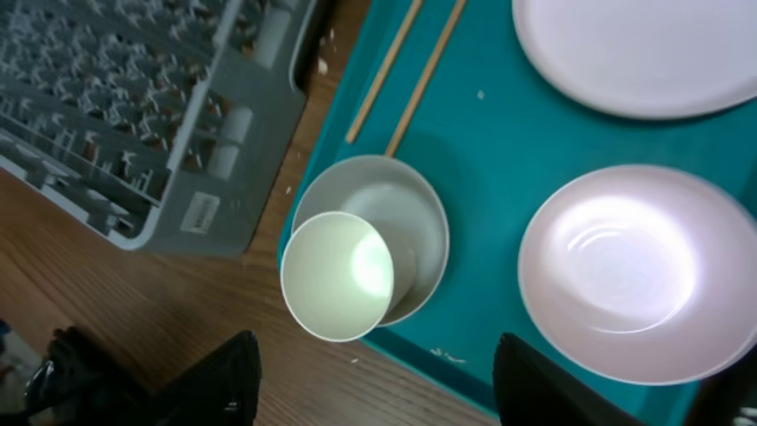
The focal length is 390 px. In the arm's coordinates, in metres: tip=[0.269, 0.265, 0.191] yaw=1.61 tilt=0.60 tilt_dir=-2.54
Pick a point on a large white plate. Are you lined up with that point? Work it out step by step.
Large white plate: at (647, 58)
Where the gripper would land if it went straight down: (470, 275)
Gap right in the picture ≈ 0.119 m
Gap up in the picture ≈ 0.147 m
Picture right, in the arm's axes = (cos(yaw), sin(yaw)) = (cos(1.61), sin(1.61)) = (-0.039, 0.999)
Picture up, in the arm's axes = (-sin(yaw), cos(yaw)) = (-0.999, -0.039)
Move = gap right · picture right + gap up · picture up = 0.119 · (-0.039, 0.999) + 0.147 · (-0.999, -0.039) = (-0.151, 0.113) m
New position = tip + move = (0.269, 0.265) + (-0.151, 0.113) = (0.118, 0.378) m
Length of the move = √((-0.151)² + 0.113²) = 0.189 m
Lined up (within 0.02 m)? 0.189 ≥ 0.02, so no
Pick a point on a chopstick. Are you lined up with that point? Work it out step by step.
Chopstick: at (432, 63)
Where the gripper would land if it went straight down: (470, 275)
Gap right in the picture ≈ -0.027 m
Gap up in the picture ≈ 0.169 m
Picture right, in the arm's axes = (cos(yaw), sin(yaw)) = (cos(1.61), sin(1.61)) = (-0.039, 0.999)
Picture up, in the arm's axes = (-sin(yaw), cos(yaw)) = (-0.999, -0.039)
Move = gap right · picture right + gap up · picture up = -0.027 · (-0.039, 0.999) + 0.169 · (-0.999, -0.039) = (-0.168, -0.034) m
New position = tip + move = (0.269, 0.265) + (-0.168, -0.034) = (0.101, 0.231) m
Length of the move = √((-0.168)² + (-0.034)²) = 0.171 m
Lined up (within 0.02 m)? 0.171 ≥ 0.02, so no
